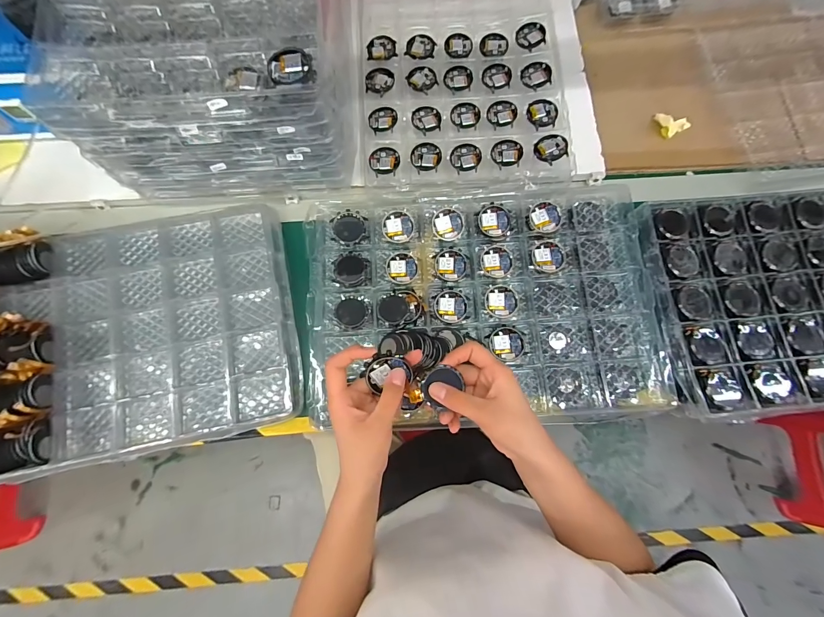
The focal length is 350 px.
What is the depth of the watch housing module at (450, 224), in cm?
48.3
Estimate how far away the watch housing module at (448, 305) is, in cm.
46.6
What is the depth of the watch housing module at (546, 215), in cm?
48.3
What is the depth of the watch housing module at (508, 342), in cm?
45.1
